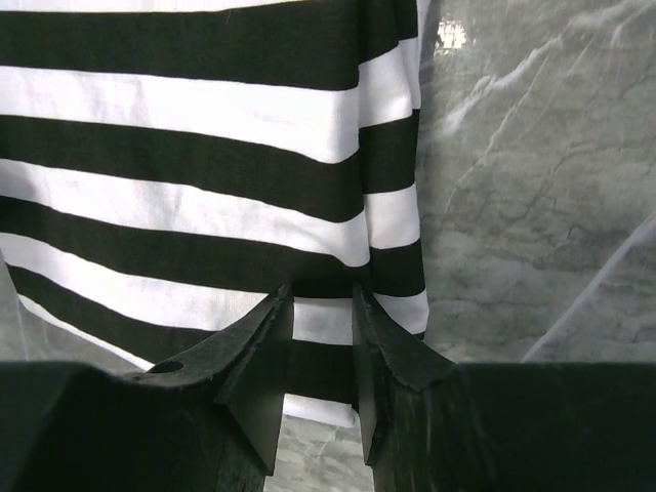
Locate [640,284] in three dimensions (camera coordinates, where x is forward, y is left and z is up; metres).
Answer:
(0.112, -0.086, -0.011)

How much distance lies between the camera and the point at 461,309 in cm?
13.9

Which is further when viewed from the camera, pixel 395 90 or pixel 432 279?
pixel 432 279

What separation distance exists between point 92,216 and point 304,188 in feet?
0.354

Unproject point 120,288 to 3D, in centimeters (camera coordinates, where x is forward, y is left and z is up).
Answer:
(18.1, 9.8, -2.0)

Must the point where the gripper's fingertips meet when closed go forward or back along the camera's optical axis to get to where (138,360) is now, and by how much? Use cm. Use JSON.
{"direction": "forward", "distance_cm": 4.2}

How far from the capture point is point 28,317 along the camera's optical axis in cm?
29.7

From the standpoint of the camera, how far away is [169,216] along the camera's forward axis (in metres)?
0.159

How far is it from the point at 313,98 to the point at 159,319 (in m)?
0.120

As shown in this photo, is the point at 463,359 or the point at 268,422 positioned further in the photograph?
the point at 463,359

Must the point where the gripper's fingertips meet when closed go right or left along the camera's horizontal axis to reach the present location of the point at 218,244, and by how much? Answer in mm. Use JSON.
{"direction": "left", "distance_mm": 39}

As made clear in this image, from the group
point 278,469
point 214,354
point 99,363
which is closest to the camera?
point 214,354

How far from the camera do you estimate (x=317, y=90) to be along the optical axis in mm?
112

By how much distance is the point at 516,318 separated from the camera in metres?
0.132

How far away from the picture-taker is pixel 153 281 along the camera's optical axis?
17.2cm

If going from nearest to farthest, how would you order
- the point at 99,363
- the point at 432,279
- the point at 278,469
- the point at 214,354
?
the point at 214,354, the point at 432,279, the point at 278,469, the point at 99,363

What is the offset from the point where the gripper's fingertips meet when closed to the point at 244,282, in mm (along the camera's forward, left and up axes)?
(5, 30, 4)

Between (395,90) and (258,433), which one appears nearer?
(258,433)

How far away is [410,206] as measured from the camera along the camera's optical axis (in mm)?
126

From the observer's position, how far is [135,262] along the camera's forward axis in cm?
17.3

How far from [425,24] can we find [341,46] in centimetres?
2.6

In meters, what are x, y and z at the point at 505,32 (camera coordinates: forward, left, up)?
(0.104, -0.044, 0.055)

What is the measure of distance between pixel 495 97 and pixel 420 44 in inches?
1.02

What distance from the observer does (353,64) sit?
0.354 feet

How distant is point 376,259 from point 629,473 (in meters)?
0.105

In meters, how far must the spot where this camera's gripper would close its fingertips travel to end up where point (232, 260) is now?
0.036
